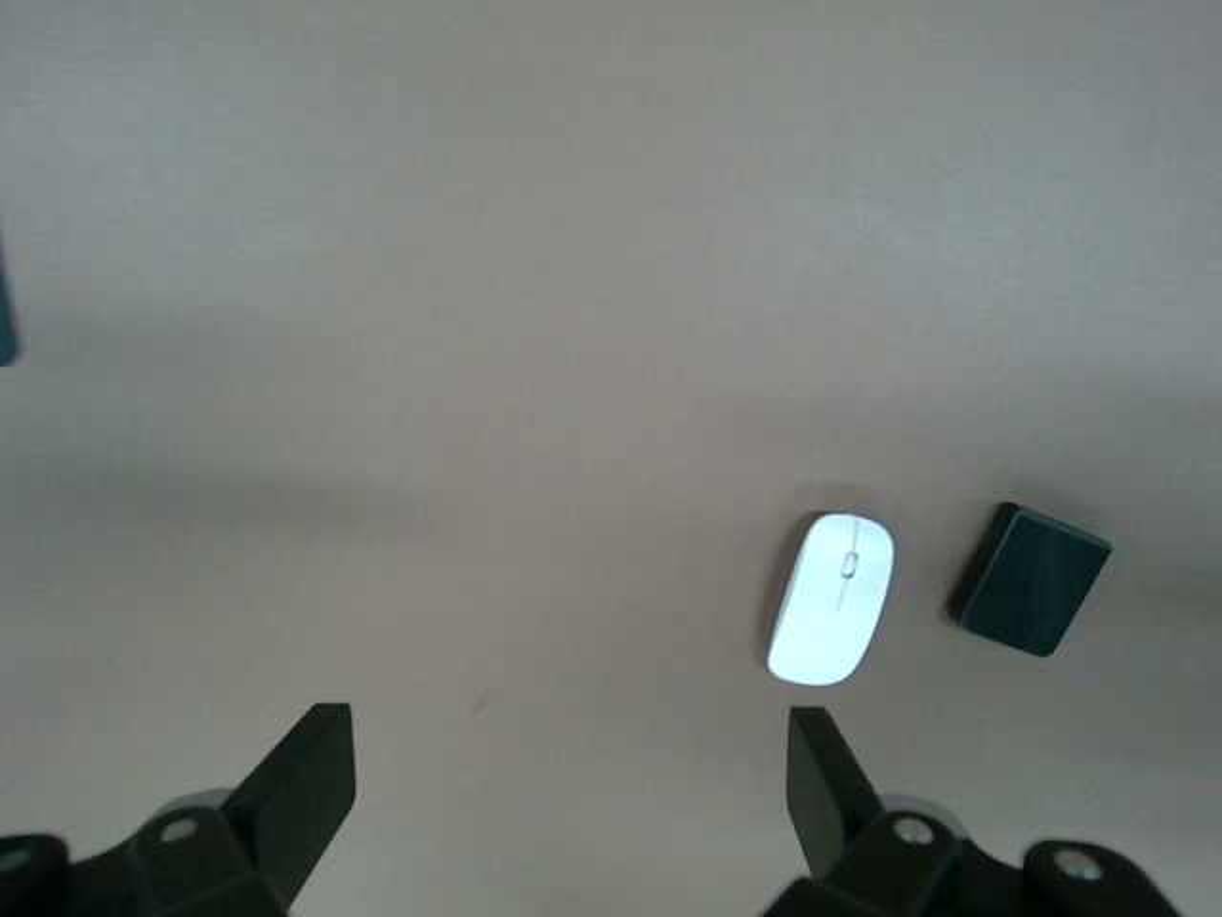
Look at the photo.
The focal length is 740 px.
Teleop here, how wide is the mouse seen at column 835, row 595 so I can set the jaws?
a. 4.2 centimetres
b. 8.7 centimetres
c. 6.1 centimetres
c.
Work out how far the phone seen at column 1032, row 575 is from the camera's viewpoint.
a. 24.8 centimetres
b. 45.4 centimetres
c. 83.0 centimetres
b.
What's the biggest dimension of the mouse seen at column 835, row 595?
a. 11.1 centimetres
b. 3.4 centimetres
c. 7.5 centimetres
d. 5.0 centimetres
a.
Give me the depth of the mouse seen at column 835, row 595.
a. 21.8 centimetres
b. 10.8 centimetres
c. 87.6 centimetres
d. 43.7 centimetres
d.
